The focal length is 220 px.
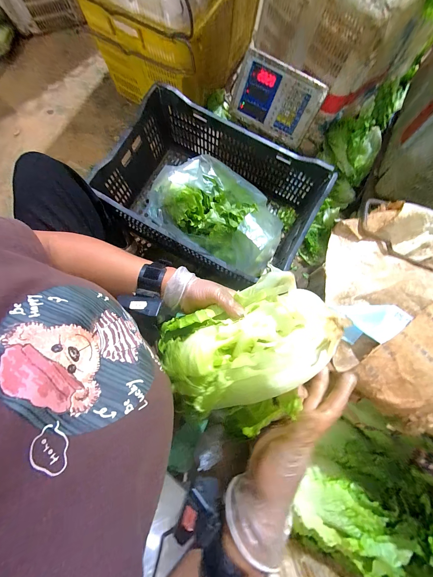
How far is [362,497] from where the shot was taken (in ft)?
1.200

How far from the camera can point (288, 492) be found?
0.204 m

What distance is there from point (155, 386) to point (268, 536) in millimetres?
167

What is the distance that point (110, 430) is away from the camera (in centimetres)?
17.0

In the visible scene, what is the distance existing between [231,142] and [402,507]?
94.1 centimetres

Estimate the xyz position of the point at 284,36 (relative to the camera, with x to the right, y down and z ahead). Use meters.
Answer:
(0.230, -0.860, 0.762)

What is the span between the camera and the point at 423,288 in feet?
1.195

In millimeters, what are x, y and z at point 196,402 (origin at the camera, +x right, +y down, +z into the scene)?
(-22, 126, 246)

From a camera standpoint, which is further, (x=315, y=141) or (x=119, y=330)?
(x=315, y=141)

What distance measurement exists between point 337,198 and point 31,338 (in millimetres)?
1039

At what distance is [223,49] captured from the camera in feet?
2.845

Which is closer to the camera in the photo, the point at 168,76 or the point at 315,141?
the point at 168,76

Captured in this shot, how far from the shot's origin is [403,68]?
36.46 inches

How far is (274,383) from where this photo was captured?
0.233 meters

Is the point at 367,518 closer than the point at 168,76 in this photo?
Yes

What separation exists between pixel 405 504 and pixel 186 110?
105.9cm

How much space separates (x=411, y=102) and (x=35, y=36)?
1.601 metres

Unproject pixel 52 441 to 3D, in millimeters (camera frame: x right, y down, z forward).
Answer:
(-107, 100, 146)

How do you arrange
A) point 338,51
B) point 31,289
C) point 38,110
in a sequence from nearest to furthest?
point 31,289 < point 338,51 < point 38,110

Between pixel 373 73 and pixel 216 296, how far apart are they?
3.387 feet

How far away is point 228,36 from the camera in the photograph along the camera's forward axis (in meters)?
0.850

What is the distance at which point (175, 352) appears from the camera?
0.893ft

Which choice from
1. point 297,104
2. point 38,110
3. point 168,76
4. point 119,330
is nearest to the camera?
point 119,330
